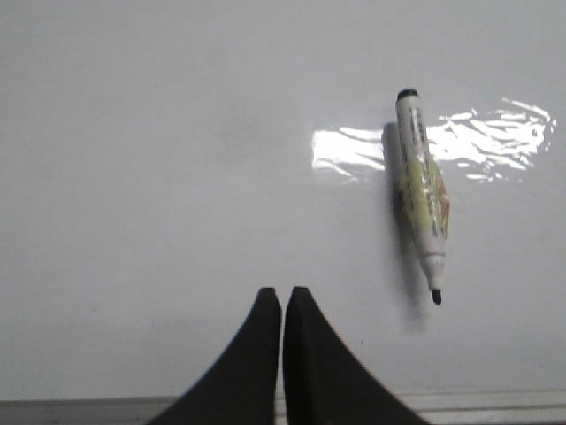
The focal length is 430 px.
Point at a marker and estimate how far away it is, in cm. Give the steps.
Position in the image: (423, 194)
Edge pixels: (396, 101), (443, 268)
Span in the image = √((443 − 396)² + (268 − 101)²) = 173 px
Real span ≈ 10.9 cm
Distance = focal length × real span ÷ span in the image = 430 × 10.9 ÷ 173 = 27.1 cm
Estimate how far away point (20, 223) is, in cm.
26.8
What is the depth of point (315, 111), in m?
0.303
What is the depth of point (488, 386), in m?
0.239
